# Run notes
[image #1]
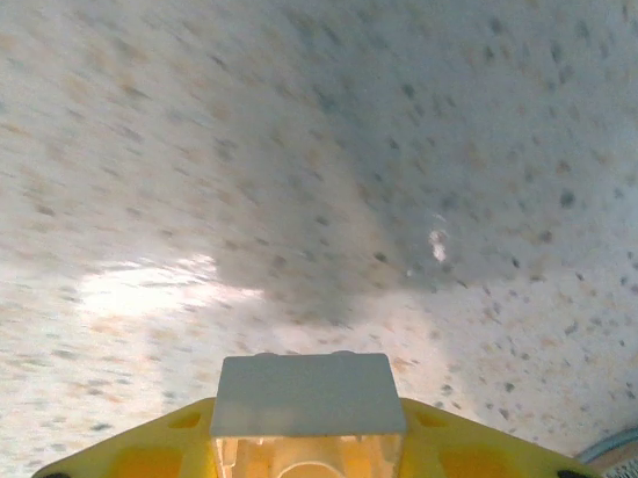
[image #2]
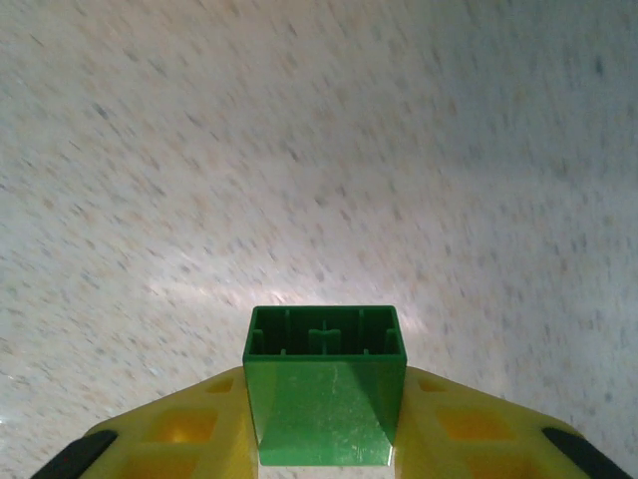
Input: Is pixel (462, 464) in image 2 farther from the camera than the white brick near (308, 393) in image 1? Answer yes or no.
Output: no
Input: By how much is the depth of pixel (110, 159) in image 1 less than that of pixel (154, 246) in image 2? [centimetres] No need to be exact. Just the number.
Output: 7
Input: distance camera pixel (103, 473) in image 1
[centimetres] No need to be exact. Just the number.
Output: 6
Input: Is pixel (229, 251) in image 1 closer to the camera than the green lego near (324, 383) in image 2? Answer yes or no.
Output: no
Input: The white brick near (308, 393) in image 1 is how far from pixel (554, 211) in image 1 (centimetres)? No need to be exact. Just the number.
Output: 8
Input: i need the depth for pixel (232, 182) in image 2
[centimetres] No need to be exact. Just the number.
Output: 16
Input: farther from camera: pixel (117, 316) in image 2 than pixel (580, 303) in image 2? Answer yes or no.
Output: yes
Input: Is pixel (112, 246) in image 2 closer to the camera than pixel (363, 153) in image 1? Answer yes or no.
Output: no
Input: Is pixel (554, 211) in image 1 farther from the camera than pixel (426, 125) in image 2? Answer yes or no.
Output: no
